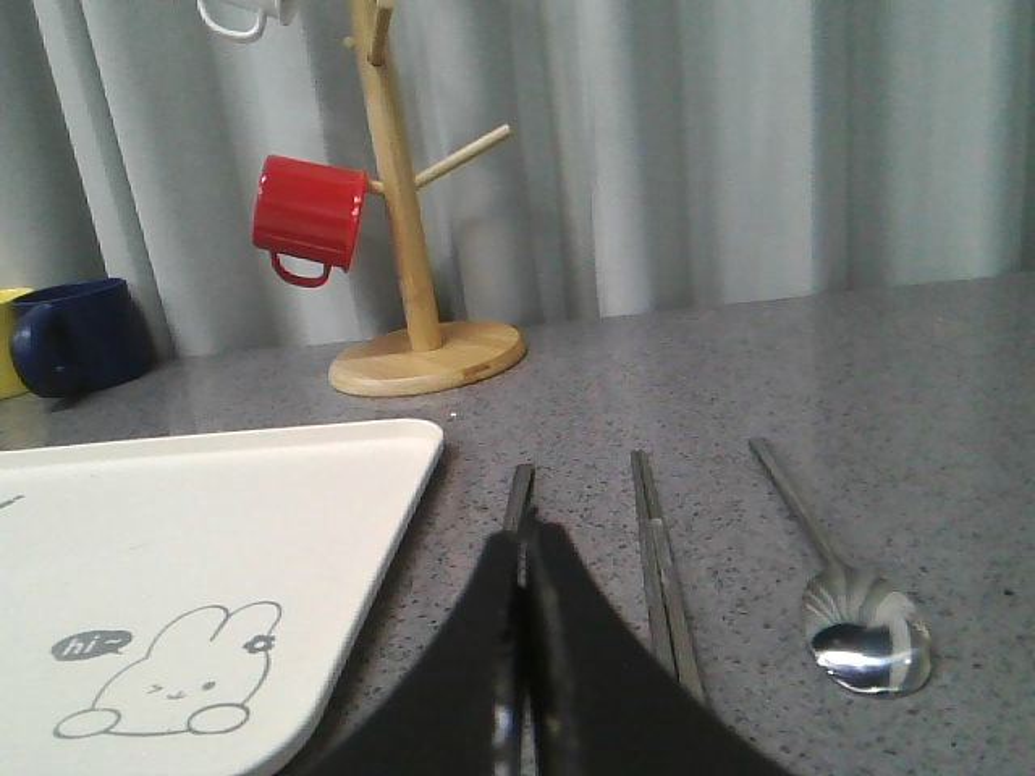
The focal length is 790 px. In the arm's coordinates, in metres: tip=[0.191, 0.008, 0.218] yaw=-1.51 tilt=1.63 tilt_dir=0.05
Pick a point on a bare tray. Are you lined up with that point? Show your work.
Bare tray: pixel (211, 535)
Spot straight below the gripper: below the picture
Gap right in the picture ≈ -0.166 m
Gap up in the picture ≈ 0.242 m
Picture right, in the arm's axes = (cos(yaw), sin(yaw)) = (cos(-1.51), sin(-1.51)) = (0.061, -0.998)
Picture up, in the arm's axes = (-sin(yaw), cos(yaw)) = (0.998, 0.061)
Move = gap right · picture right + gap up · picture up = -0.166 · (0.061, -0.998) + 0.242 · (0.998, 0.061) = (0.231, 0.180) m
Target = tip + move = (0.191, 0.008) + (0.231, 0.180) = (0.422, 0.188) m
Distance to move = √(0.231² + 0.180²) = 0.293 m
Lined up (within 0.02 m)? 0.293 ≥ 0.02, so no
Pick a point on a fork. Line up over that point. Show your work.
Fork: pixel (519, 490)
Spot straight below the gripper: below the picture
Gap right in the picture ≈ -0.016 m
Gap up in the picture ≈ 0.253 m
Picture right, in the arm's axes = (cos(yaw), sin(yaw)) = (cos(-1.51), sin(-1.51)) = (0.061, -0.998)
Picture up, in the arm's axes = (-sin(yaw), cos(yaw)) = (0.998, 0.061)
Move = gap right · picture right + gap up · picture up = -0.016 · (0.061, -0.998) + 0.253 · (0.998, 0.061) = (0.252, 0.031) m
Target = tip + move = (0.191, 0.008) + (0.252, 0.031) = (0.443, 0.039) m
Distance to move = √(0.252² + 0.031²) = 0.254 m
Already lined up (within 0.02 m)? 0.254 ≥ 0.02, so no
